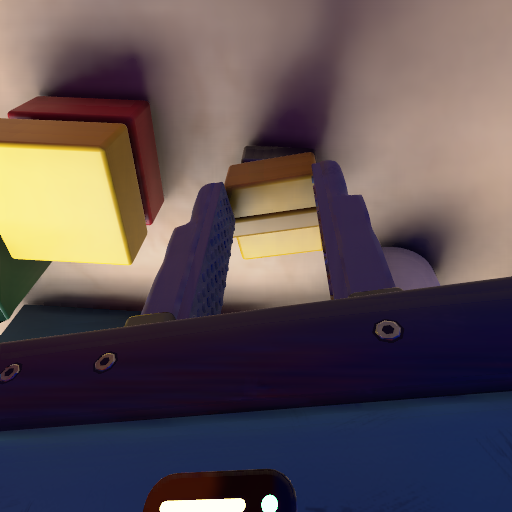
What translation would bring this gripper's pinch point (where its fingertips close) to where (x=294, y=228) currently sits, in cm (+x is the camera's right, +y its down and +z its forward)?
(1.1, 1.4, 1.0)

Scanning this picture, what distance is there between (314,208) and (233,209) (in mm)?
35

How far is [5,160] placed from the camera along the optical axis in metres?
0.13

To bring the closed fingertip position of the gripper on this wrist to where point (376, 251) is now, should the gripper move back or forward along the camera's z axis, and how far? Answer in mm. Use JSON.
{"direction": "back", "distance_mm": 58}

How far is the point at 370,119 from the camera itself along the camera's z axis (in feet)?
0.56

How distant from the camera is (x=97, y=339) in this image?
0.239 ft

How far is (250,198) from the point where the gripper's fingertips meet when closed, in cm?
1.0

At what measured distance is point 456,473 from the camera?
4.1cm

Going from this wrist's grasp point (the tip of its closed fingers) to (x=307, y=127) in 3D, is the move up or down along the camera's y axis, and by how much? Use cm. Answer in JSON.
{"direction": "up", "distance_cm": 3.6}

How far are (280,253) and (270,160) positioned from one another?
43mm

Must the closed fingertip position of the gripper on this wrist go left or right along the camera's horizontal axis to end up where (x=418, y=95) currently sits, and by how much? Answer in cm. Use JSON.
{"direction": "right", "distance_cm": 6.7}

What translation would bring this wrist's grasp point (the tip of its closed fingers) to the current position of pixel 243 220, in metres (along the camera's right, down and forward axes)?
(-0.012, 0.010, 0.009)

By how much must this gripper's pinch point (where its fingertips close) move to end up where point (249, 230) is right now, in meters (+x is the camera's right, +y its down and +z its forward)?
(-0.009, 0.014, 0.012)

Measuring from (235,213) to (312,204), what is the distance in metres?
0.03

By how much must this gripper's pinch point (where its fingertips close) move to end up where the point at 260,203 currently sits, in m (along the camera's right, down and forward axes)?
(-0.004, 0.003, 0.005)

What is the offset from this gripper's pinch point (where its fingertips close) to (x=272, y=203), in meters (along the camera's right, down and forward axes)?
(0.001, 0.003, 0.005)

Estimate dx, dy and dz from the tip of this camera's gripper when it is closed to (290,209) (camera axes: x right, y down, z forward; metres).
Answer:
(0.009, 0.006, 0.006)

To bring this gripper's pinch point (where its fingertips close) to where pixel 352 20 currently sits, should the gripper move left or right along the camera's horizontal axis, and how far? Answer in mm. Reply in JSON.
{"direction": "right", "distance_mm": 33}

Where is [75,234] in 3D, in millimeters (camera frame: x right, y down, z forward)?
(-75, -9, 152)

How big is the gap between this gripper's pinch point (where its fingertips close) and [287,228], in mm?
18
